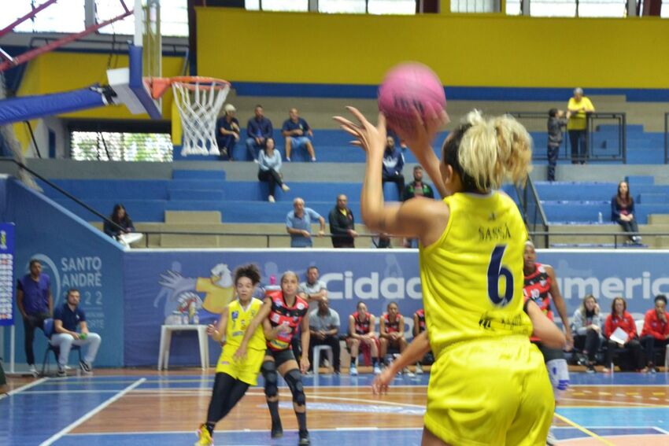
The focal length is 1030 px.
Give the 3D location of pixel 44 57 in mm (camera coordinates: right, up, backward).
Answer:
(-7117, 4075, -25297)

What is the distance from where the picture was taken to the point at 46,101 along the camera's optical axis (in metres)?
12.5

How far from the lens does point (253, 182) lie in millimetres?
20750

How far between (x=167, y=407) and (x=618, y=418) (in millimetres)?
5317

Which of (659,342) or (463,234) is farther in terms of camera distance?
(659,342)

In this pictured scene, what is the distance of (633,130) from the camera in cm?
2503

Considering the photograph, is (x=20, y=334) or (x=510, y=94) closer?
(x=20, y=334)

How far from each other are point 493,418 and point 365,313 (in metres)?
13.7

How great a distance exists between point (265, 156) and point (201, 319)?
3.85 metres

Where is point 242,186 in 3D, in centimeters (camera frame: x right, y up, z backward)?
(-184, 74, -2070)

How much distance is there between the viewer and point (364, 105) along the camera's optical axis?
81.4 ft

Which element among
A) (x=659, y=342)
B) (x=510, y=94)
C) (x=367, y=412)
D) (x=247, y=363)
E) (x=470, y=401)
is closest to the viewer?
(x=470, y=401)

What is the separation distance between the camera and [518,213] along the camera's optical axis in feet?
13.0

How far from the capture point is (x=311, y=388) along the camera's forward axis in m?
14.7

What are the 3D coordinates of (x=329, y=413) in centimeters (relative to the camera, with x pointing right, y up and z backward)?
(-6, -223, -1206)

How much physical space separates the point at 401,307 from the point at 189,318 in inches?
147

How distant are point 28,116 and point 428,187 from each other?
27.8 feet

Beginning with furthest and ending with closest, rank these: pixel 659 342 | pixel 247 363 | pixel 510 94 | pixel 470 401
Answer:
pixel 510 94
pixel 659 342
pixel 247 363
pixel 470 401

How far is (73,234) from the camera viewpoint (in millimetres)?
17875

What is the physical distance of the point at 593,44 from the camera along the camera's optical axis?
87.3ft

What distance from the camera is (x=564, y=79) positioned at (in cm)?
2636

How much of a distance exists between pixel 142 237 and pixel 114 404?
6.88 m

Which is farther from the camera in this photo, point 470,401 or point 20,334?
point 20,334
